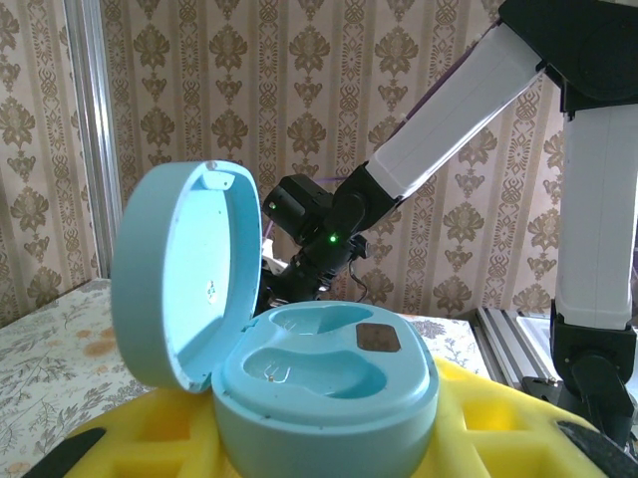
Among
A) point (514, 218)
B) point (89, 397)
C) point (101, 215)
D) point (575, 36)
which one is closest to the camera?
point (575, 36)

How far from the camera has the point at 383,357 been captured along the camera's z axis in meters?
0.072

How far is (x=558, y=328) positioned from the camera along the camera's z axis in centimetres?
37.3

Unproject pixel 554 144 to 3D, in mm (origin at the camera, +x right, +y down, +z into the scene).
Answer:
(371, -152, 615)

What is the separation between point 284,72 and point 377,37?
16.2cm

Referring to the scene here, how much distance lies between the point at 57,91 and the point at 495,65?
68.4cm

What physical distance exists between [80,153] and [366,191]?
0.584 m

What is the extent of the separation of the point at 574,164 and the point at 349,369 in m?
0.350

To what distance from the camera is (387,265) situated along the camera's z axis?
0.715 metres

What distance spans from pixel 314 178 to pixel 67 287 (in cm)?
49.8

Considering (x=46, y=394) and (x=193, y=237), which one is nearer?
(x=193, y=237)

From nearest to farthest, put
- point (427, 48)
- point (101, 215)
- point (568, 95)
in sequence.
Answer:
1. point (568, 95)
2. point (427, 48)
3. point (101, 215)

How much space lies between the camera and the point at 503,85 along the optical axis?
0.339 metres

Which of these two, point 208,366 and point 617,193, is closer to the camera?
point 208,366

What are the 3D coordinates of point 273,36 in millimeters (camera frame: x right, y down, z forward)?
(-81, -339, 643)

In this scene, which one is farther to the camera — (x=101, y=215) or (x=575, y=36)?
(x=101, y=215)

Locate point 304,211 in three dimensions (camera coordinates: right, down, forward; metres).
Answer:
(-0.022, -0.034, 0.474)

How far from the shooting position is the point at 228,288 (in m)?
0.099

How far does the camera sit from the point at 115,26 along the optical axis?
2.223 ft

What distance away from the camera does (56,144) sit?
2.159 ft

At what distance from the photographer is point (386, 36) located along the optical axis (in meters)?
0.617

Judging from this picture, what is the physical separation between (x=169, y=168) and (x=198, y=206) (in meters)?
0.015

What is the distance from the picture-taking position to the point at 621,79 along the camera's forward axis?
294 millimetres
